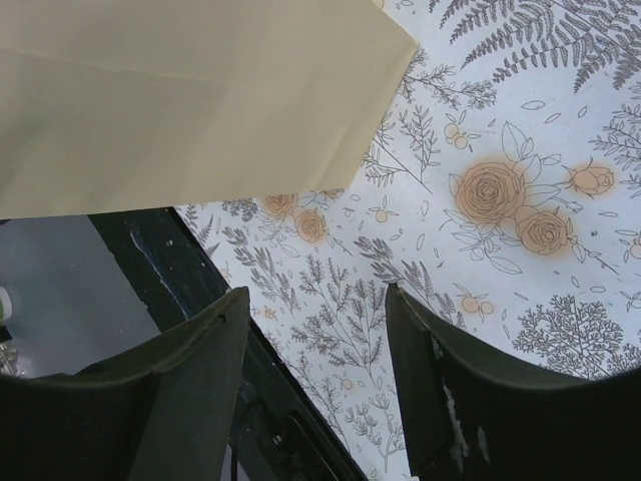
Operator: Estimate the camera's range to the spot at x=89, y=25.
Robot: 10.3 cm.
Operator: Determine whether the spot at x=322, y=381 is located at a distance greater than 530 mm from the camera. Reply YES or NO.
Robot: NO.
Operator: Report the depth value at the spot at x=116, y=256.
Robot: 48.6 cm.
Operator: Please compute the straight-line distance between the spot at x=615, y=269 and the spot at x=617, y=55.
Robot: 11.9 cm.
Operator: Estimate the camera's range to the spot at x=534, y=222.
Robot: 24.6 cm.
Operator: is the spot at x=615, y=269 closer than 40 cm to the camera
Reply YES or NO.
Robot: YES.
